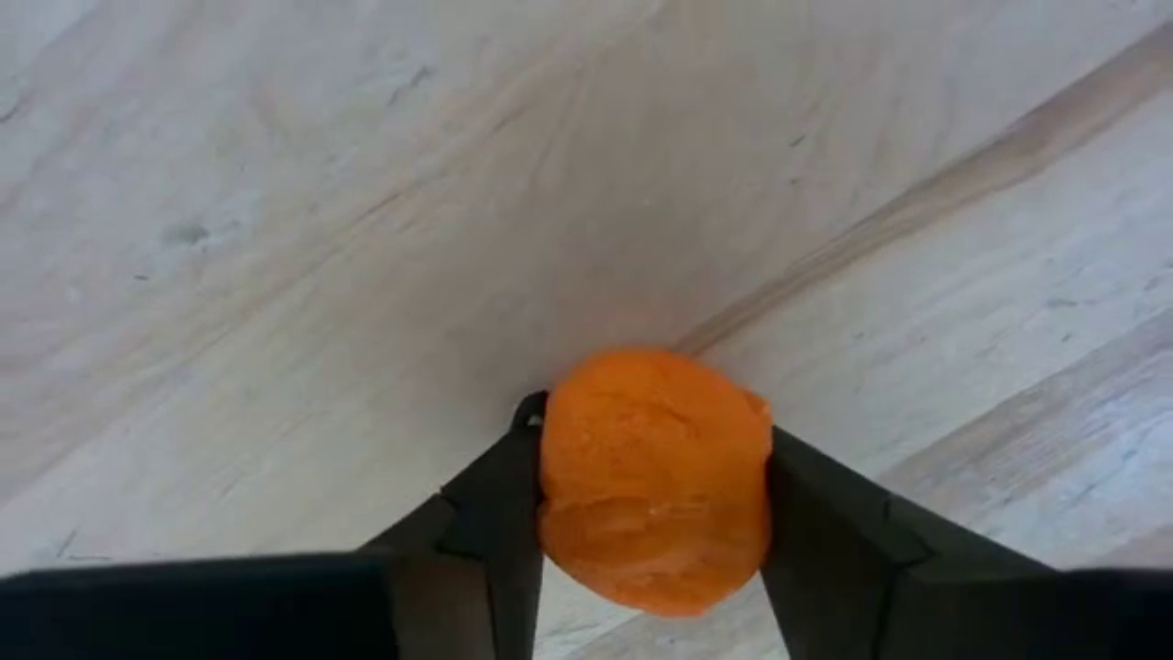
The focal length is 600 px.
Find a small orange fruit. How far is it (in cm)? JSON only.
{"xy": [653, 516], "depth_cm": 8.5}
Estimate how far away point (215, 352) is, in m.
0.10
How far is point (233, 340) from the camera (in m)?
0.10
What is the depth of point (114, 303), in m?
0.10
